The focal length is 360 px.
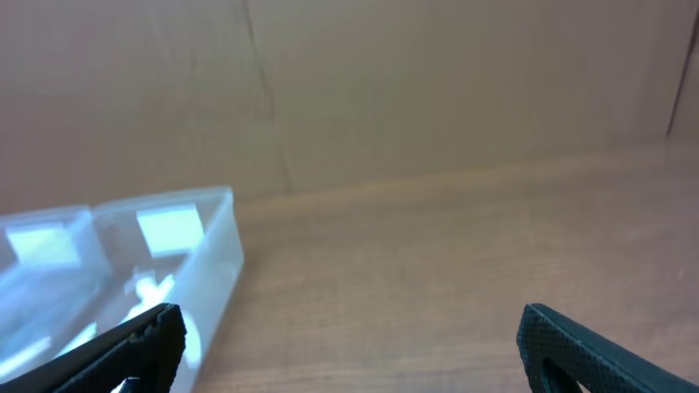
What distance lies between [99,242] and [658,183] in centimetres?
75.0

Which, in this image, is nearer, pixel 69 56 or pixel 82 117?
pixel 69 56

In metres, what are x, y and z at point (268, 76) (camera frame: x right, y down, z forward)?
(-0.124, -0.187, 0.559)

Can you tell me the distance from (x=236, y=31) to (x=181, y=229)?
0.303 metres

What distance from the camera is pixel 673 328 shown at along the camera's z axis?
0.944 feet

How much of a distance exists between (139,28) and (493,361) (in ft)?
2.049

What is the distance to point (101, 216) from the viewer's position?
0.441 metres

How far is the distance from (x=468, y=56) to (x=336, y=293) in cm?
41.1

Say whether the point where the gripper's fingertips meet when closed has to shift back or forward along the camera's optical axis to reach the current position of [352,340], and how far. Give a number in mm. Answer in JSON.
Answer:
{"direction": "forward", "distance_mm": 234}

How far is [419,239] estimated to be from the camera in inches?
17.86

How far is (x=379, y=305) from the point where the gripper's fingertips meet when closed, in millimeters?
282

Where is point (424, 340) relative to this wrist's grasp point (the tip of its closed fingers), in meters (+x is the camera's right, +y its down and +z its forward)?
(0.070, 0.095, 0.221)

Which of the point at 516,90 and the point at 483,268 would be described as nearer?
the point at 483,268

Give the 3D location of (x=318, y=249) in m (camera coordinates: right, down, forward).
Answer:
(-0.037, 0.072, 0.472)

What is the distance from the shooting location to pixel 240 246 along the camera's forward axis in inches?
18.15

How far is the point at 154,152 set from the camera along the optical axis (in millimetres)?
615

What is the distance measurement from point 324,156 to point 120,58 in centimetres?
35.3

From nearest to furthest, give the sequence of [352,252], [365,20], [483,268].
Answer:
[483,268] → [352,252] → [365,20]

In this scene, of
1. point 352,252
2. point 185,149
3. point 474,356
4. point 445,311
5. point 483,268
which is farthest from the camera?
point 185,149

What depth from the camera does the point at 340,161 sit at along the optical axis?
625 millimetres

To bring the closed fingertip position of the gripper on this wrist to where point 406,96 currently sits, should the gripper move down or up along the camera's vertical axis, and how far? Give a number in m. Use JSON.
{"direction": "up", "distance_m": 0.195}

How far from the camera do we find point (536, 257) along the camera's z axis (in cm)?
38.9

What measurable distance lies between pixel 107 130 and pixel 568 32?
2.488 feet

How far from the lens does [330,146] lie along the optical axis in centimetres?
61.2

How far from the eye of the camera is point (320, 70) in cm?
55.6

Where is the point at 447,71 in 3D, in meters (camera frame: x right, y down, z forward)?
(0.159, -0.195, 0.558)

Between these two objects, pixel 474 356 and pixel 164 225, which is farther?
pixel 164 225
